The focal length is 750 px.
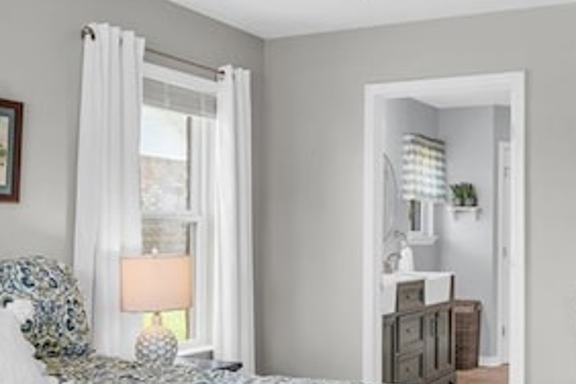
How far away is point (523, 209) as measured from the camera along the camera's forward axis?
4094 mm

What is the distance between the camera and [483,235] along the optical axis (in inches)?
280

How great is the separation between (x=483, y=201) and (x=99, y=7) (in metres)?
4.42

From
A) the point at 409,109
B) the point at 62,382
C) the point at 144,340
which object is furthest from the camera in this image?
the point at 409,109

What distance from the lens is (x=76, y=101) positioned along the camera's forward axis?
147 inches

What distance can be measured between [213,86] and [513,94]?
1.74m

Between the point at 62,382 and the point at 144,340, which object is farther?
the point at 144,340

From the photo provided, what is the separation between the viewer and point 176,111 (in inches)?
170

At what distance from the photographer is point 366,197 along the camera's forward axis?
464 cm

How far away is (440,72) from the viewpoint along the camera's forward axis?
442 cm

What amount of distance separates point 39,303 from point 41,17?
134 cm

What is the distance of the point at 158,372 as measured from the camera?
278 centimetres

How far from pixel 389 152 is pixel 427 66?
221 cm

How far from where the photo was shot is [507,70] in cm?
420

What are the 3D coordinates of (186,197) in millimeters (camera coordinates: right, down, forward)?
(-571, 36, 4499)

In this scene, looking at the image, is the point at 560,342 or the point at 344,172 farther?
the point at 344,172

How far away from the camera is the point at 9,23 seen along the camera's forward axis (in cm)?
345

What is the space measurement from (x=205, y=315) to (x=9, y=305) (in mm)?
1946

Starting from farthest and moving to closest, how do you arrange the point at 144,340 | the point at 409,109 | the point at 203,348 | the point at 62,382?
the point at 409,109 → the point at 203,348 → the point at 144,340 → the point at 62,382

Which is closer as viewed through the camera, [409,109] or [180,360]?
[180,360]

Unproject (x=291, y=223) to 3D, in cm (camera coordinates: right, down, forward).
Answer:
(3, 21, 491)

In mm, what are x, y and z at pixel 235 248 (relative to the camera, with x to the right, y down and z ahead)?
(-294, 335, 4488)

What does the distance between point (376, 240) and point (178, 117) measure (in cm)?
138
